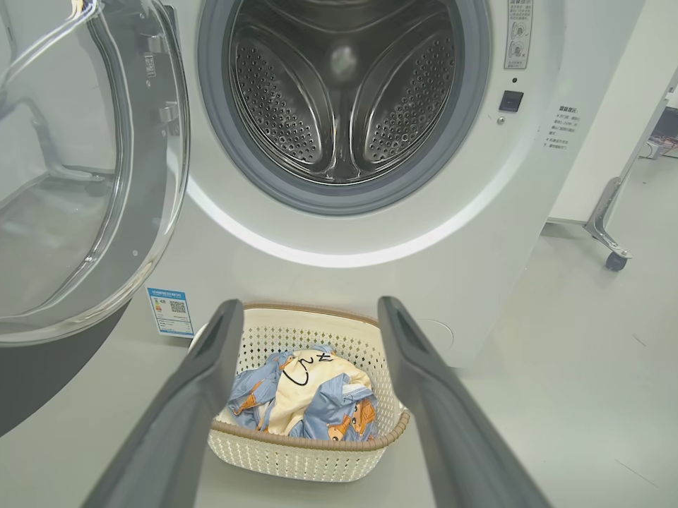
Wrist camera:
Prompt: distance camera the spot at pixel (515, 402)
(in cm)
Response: 63.4 cm.

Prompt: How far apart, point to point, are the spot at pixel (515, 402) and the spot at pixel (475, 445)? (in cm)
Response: 66.7 cm.

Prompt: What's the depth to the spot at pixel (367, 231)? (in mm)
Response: 508 mm.

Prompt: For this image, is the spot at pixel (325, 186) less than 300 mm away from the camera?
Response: No.

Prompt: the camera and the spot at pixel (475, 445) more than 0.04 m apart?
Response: Yes.

